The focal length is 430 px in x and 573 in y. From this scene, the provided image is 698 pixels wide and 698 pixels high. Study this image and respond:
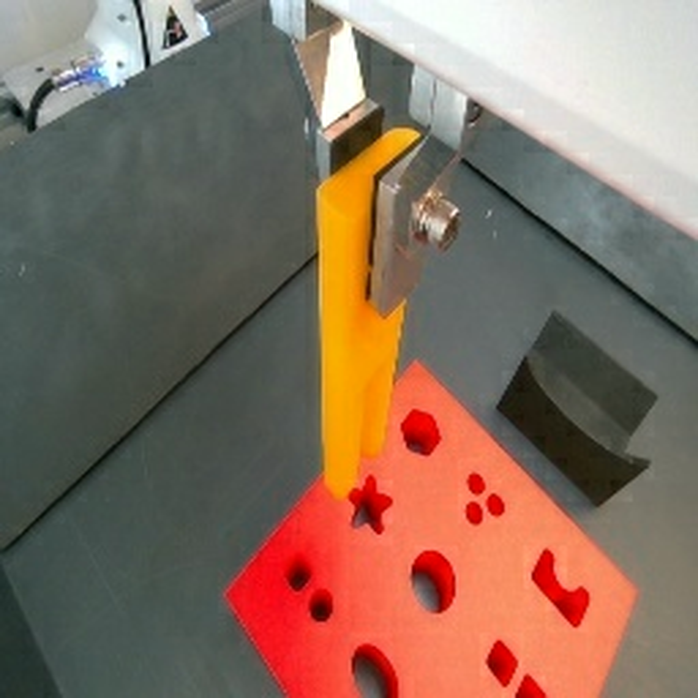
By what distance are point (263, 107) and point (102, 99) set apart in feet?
0.519

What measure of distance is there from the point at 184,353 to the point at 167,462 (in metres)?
0.084

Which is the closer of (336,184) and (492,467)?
(336,184)

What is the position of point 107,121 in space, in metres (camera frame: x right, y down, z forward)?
(-0.206, -0.153, 0.373)

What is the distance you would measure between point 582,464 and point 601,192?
0.952 feet

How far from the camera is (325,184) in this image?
130 millimetres

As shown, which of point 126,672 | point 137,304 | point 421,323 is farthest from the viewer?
point 421,323

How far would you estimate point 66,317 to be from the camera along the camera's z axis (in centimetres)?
37.0

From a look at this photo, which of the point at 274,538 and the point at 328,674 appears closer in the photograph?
the point at 328,674

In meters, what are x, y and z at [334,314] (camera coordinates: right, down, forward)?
(-0.002, -0.010, 0.152)

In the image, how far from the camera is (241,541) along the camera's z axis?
38.1 cm

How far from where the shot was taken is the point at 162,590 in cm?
35.9

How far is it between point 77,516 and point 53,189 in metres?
0.215

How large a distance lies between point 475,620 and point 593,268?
40.0 cm

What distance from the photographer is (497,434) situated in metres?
0.440

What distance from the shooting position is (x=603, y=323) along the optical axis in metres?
0.512

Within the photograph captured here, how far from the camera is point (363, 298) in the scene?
151 mm

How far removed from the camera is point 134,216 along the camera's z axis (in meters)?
0.395

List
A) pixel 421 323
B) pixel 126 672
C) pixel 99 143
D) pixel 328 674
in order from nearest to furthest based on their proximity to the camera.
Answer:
1. pixel 328 674
2. pixel 126 672
3. pixel 99 143
4. pixel 421 323

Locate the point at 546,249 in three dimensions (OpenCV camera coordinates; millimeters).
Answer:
(272, -102, 561)

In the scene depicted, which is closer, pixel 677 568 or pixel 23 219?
pixel 23 219

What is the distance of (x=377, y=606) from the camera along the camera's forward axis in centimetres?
31.8

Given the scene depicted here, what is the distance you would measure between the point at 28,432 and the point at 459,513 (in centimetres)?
36.9
